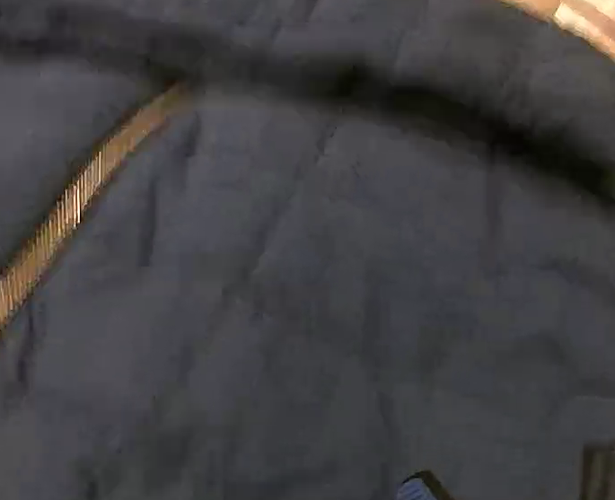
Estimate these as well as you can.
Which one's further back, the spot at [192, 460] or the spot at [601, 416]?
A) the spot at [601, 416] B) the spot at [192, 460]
A
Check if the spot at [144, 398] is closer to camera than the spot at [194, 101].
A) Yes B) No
A
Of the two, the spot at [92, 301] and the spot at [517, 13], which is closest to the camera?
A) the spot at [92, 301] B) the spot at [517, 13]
A
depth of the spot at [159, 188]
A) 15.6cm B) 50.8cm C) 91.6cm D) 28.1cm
A
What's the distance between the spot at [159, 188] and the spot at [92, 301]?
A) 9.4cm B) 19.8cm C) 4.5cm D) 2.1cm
C
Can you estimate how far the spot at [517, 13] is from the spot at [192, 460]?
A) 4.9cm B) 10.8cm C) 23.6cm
C
